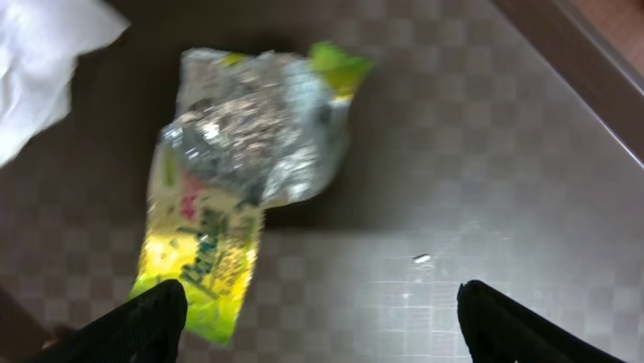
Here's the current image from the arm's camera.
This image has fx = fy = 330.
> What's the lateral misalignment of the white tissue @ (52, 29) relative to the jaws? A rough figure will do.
12cm left
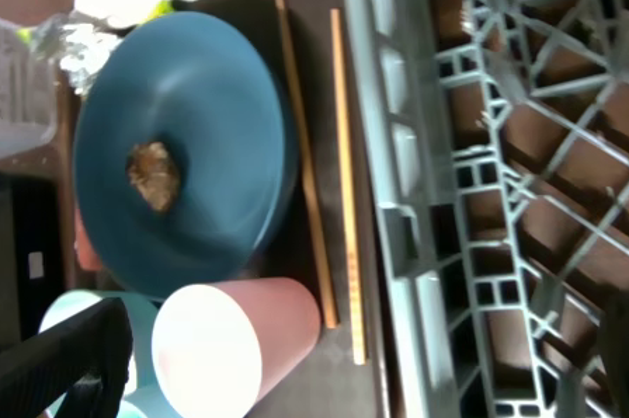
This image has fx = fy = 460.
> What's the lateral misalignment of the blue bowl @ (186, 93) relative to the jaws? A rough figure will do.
15cm left
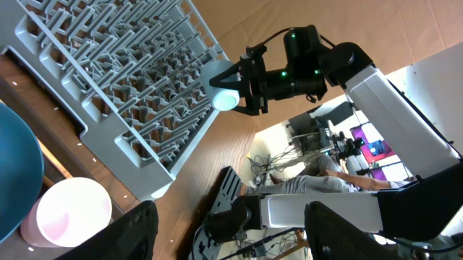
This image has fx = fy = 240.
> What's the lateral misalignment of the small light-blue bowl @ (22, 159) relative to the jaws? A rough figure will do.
26cm left
